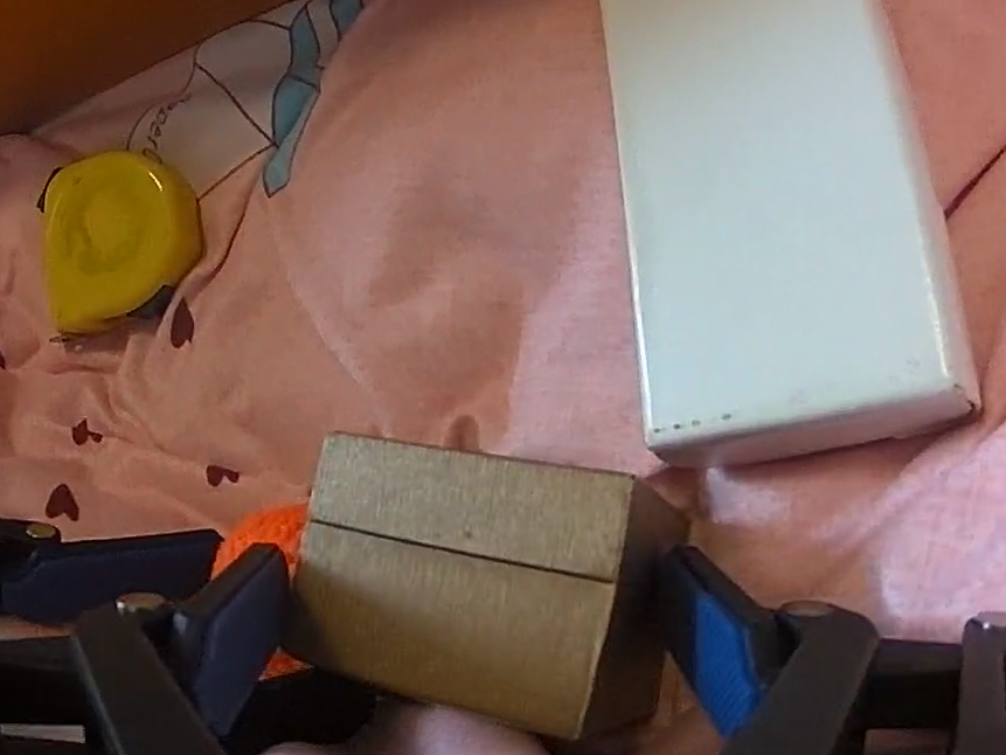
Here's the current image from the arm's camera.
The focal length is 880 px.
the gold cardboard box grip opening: 37 millimeters
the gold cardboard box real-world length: 56 millimeters
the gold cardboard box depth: 122 millimeters
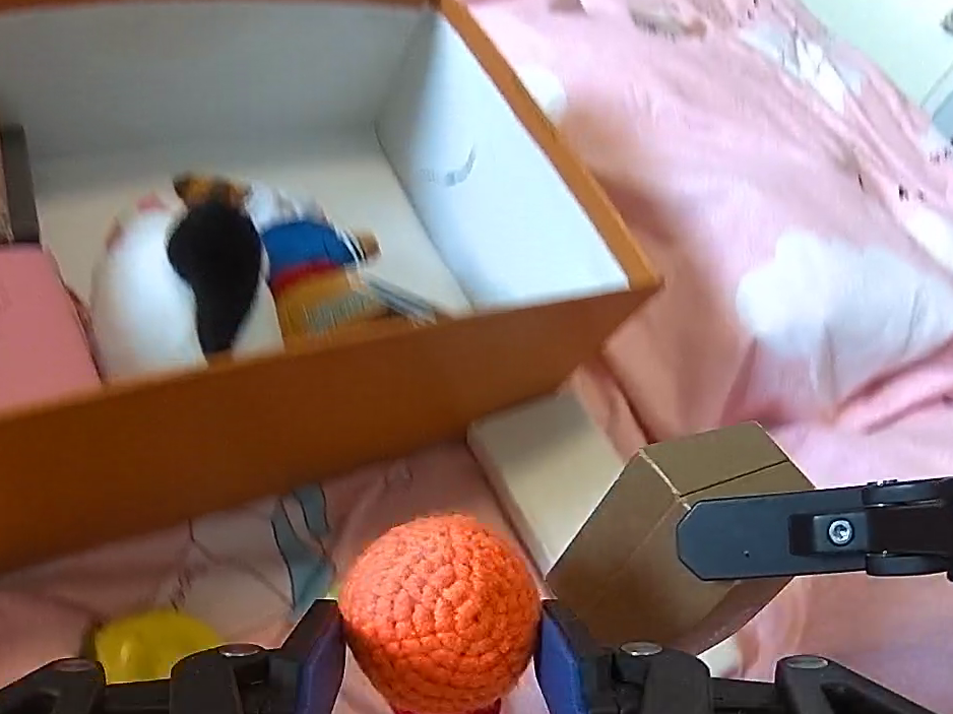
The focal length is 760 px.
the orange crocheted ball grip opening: 38 millimeters
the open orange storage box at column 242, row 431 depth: 238 millimeters
